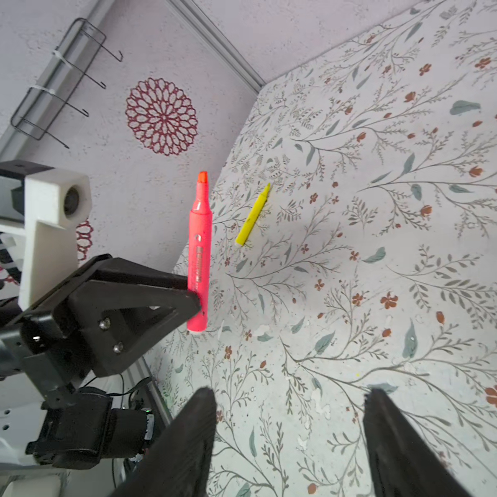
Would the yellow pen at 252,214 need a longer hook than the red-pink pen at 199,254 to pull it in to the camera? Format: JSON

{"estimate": "yes"}

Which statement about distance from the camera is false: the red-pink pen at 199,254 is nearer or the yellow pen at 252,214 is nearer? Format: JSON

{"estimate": "the yellow pen is nearer"}

